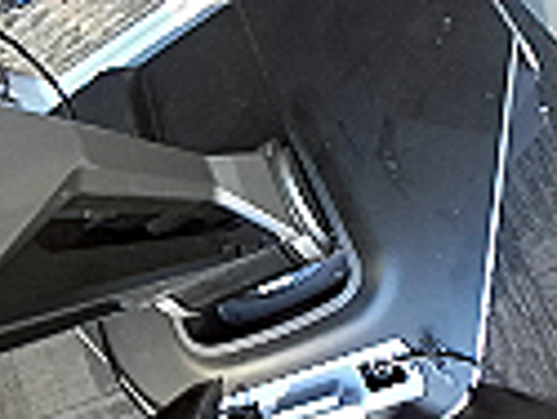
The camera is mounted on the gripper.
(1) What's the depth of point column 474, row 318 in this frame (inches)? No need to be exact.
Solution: Its depth is about 14 inches.
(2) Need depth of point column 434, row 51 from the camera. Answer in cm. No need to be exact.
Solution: 39 centimeters or so.
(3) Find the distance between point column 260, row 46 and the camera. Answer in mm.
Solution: I'd estimate 464 millimeters.
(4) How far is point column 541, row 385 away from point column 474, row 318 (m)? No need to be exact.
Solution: I'd say 0.38 meters.
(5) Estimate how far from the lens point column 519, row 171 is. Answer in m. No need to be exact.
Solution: Its depth is about 0.61 meters.
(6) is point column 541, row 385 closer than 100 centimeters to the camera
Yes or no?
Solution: Yes
